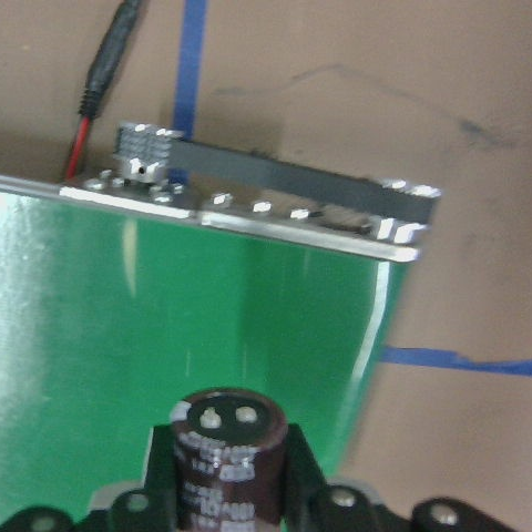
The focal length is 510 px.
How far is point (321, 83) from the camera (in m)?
0.221
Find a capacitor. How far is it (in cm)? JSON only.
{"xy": [229, 429], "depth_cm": 12.8}
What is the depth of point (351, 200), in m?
0.197
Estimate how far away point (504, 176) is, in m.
0.231
